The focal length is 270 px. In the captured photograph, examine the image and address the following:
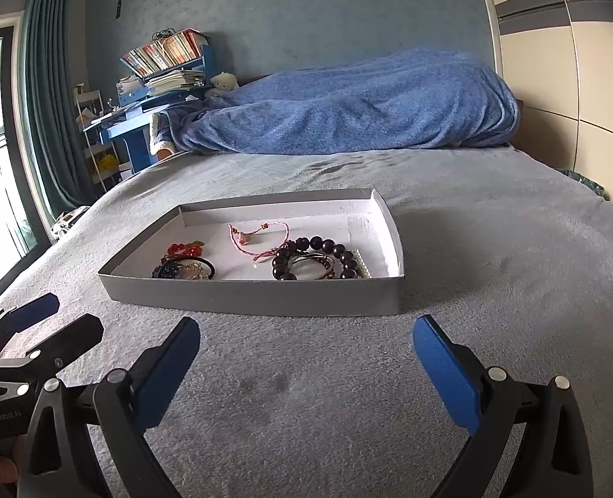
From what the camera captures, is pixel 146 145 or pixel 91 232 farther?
pixel 146 145

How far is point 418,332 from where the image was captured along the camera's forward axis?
0.107m

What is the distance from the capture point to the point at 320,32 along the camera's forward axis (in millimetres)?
1233

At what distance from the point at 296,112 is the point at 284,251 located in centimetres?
72.9

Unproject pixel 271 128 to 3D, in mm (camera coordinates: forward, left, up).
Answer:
(857, 121, 419)

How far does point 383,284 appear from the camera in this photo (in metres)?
0.174

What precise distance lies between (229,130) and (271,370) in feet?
3.014

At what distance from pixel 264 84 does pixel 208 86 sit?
56.9 cm

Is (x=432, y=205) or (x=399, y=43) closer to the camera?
(x=432, y=205)

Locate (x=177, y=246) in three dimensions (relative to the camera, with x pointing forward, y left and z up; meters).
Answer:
(0.318, 0.168, 0.003)

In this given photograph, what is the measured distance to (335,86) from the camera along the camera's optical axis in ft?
2.923

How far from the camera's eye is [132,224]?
43.6 cm

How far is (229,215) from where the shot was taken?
0.372 m

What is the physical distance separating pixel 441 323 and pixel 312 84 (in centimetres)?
105.2

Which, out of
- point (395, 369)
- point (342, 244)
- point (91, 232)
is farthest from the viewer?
point (91, 232)

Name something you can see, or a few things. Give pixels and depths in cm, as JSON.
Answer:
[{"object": "blue blanket", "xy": [351, 110], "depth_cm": 78.4}]

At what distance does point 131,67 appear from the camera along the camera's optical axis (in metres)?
1.188

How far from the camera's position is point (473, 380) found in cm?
6.3
